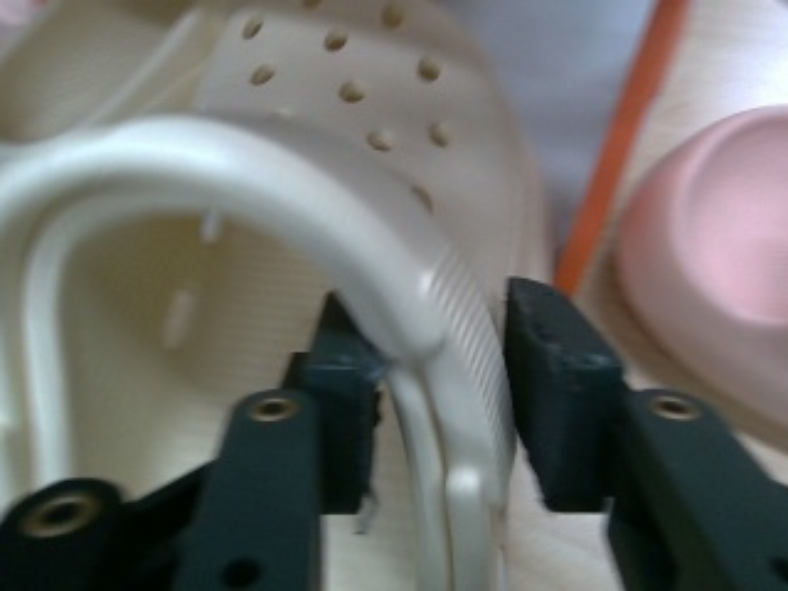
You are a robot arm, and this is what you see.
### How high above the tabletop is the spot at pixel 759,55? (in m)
0.000 meters

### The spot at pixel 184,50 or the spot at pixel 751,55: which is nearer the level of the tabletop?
The spot at pixel 751,55

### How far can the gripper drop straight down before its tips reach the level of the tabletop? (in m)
0.065 meters

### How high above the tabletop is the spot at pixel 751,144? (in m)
0.035 meters

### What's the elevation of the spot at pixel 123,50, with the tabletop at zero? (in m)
0.044 meters

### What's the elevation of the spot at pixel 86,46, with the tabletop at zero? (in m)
0.051 meters

